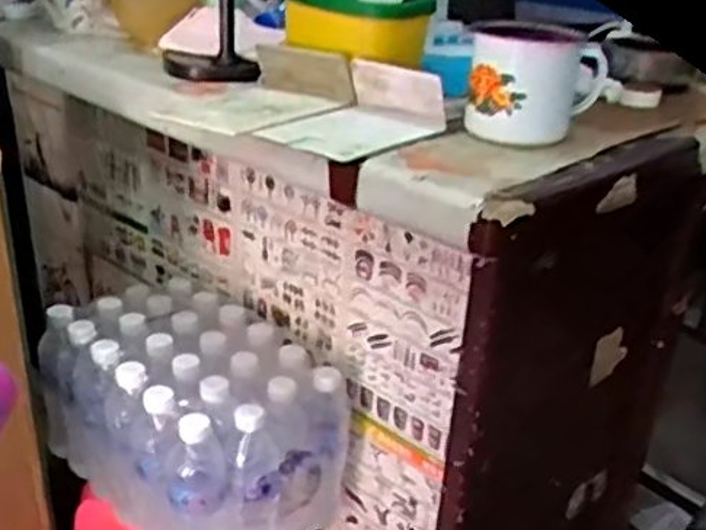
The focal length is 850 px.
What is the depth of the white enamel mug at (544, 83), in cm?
79.1
